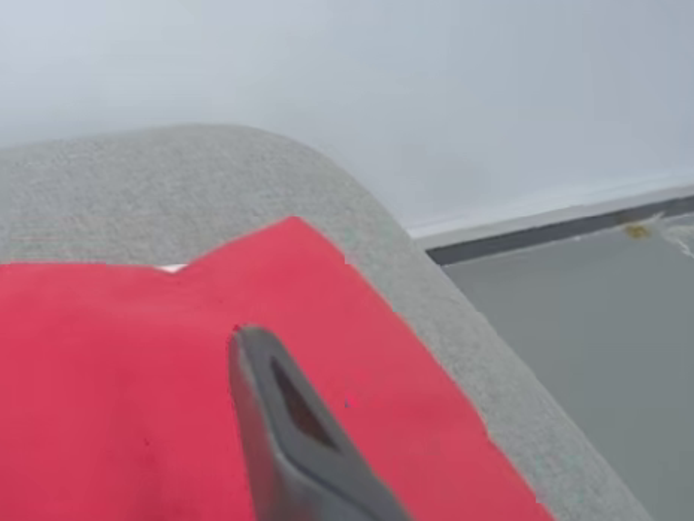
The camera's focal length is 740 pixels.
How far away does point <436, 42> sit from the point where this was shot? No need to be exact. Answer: 0.62 metres.
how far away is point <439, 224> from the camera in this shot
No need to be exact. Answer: 0.78 metres.
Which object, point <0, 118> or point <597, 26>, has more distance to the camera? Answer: Point <597, 26>.
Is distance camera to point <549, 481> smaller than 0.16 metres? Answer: Nope.
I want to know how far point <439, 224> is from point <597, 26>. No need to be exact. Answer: 0.20 metres.
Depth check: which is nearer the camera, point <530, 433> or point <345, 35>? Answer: Point <530, 433>.
